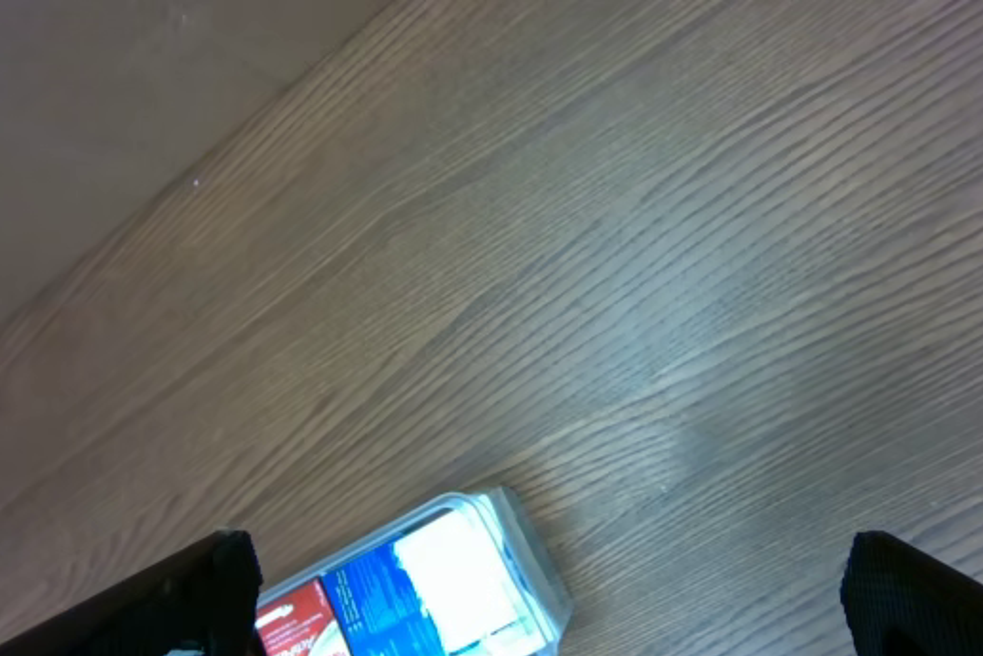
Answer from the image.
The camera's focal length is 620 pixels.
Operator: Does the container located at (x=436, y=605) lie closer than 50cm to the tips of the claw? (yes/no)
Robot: yes
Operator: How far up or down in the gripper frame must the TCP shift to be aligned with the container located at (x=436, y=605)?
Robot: down 27.9cm
